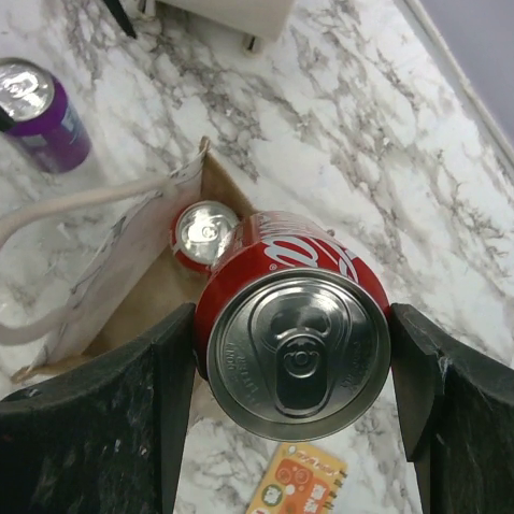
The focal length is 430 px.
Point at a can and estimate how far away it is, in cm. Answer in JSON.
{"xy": [294, 341], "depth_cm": 11.7}
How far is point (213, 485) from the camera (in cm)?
43.3
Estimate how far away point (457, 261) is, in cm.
56.3
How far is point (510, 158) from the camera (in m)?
0.620
